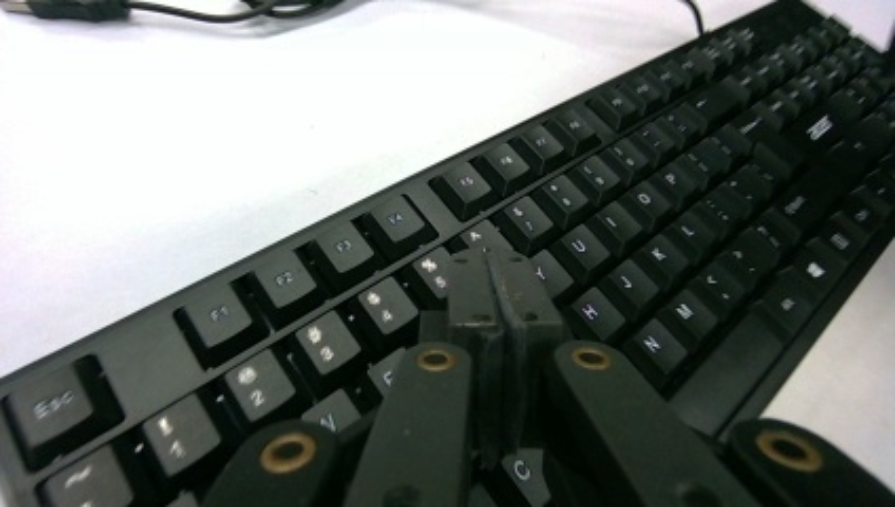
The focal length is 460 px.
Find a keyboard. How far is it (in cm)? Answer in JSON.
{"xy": [689, 197], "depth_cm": 17.6}
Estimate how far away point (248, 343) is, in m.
0.119
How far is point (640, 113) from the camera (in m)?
0.195
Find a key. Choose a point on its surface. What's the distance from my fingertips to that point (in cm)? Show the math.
Where the fingertips would meet: at (486, 284), depth ≈ 11.4 cm
Key: at (64, 408), depth ≈ 10.1 cm
Ahead = object depth − fingertip depth = 10.1 − 11.4 = -1.3 cm
Right of the fingertips ≈ -9.5 cm
Down from the fingertips ≈ 2.7 cm
Straight-line distance = √(ahead² + right² + down²) = √((-1.3)² + (-9.5)² + 2.7²) = 10.0 cm
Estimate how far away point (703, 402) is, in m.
0.135
